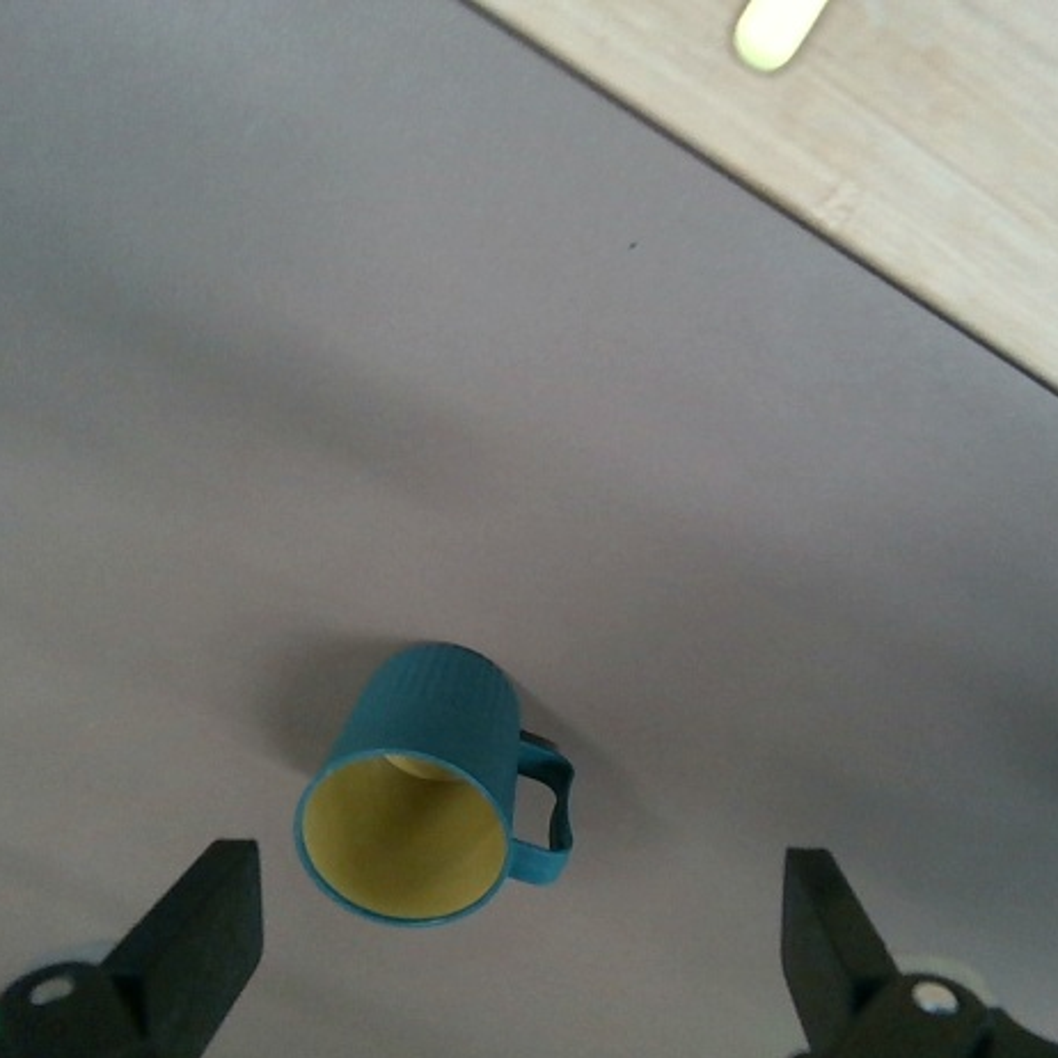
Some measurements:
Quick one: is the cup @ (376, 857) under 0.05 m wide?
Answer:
No.
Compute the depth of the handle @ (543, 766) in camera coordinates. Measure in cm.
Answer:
42 cm.
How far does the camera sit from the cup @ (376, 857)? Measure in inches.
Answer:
15 in.
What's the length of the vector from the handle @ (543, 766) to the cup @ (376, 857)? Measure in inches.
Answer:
4 in.
